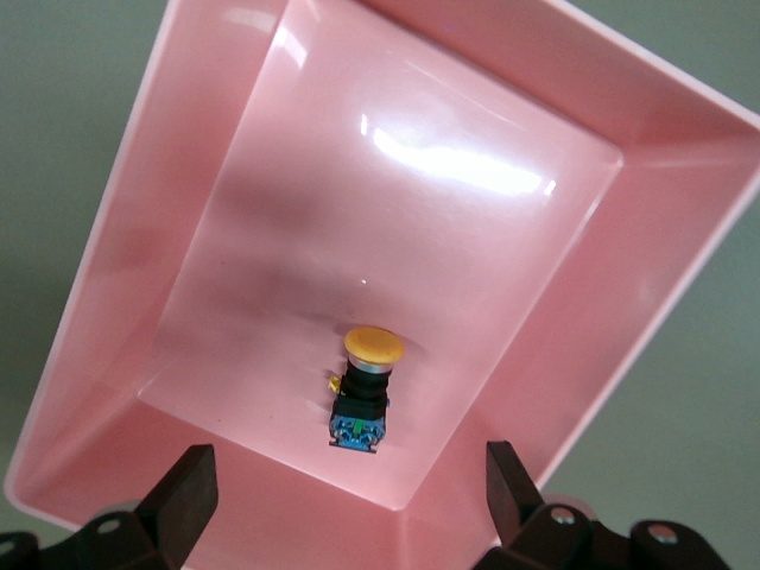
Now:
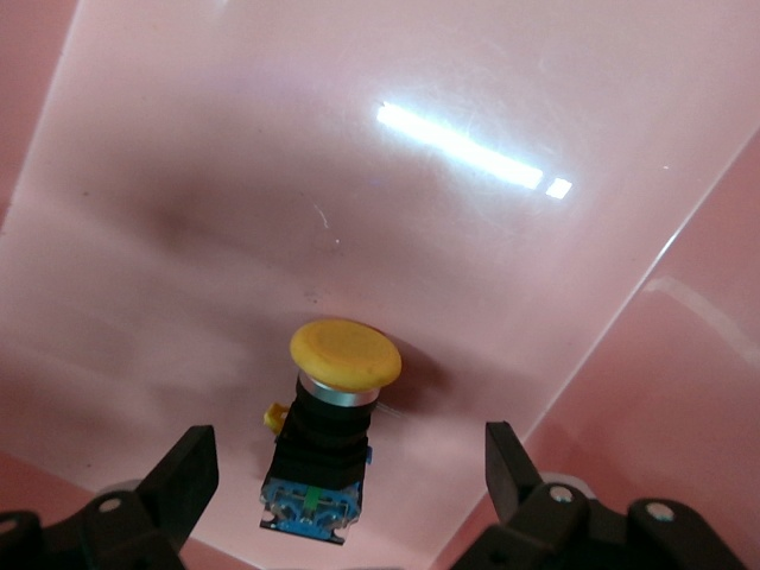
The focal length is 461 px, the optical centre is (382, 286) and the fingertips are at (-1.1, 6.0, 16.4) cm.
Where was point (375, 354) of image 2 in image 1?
[390, 344]
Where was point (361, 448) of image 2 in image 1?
[384, 398]
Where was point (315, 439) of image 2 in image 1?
[358, 393]
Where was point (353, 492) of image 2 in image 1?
[380, 421]
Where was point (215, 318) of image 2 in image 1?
[298, 329]
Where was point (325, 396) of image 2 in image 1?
[364, 368]
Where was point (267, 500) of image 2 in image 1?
[333, 428]
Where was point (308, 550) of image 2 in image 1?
[356, 458]
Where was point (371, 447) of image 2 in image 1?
[389, 398]
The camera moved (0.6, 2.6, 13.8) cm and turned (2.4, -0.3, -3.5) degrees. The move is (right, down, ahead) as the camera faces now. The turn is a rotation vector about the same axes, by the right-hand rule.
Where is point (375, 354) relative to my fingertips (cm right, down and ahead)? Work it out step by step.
Match in image 1: (390, 344)
Lens distortion: small, but there's too little parallax to triangulate reliably
Estimated depth ≈ 16.4 cm
Right of the camera = (x - centre x) × depth / focal length = (375 - 382) × 16.4 / 461 = -0.2 cm
Down from the camera = (y - centre y) × depth / focal length = (354 - 286) × 16.4 / 461 = 2.4 cm
From the fingertips = (right, down, depth) - fingertips = (-0.2, 2.4, 16.4) - (-1.1, 6.0, 16.4) = (0.9, -3.6, 0.0) cm
Between the fingers? no
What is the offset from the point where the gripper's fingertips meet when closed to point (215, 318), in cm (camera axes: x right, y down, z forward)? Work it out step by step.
Match in image 1: (298, 329)
Lens distortion: small
With the camera's turn undone = (298, 329) rotated by (-2.4, 0.3, 3.5) degrees = (297, 343)
Parallax in x = 297 - 215 = 82 px
Pixels from centre = 297 - 382 = -85 px
Depth = (focal length × move right - pixels from centre × move ahead) / parallax = (461 × 0.6 - (-85) × 13.8) / 82 = (276.6 - (-1173)) / 82 = 1449.6 / 82 = 17.7 cm
Right of the camera = (x - centre x) × depth / focal length = (215 - 382) × 17.7 / 461 = -6.4 cm
Down from the camera = (y - centre y) × depth / focal length = (318 - 286) × 17.7 / 461 = 1.2 cm
From the fingertips = (right, down, depth) - fingertips = (-6.4, 1.2, 17.7) - (-1.1, 6.0, 16.4) = (-5.3, -4.8, 1.3) cm
Between the fingers? no
